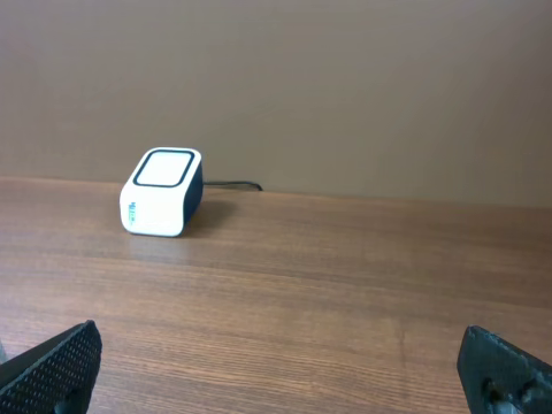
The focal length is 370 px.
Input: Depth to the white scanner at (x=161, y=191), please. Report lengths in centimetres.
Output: 48.6 centimetres
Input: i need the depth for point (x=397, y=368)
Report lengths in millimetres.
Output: 311 millimetres
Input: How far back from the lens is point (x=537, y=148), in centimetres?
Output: 54.7 centimetres
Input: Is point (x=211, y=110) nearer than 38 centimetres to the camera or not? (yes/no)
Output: no
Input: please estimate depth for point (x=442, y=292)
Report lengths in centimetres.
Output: 39.9 centimetres
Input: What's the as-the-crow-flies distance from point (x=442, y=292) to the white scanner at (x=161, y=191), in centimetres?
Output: 35.7 centimetres
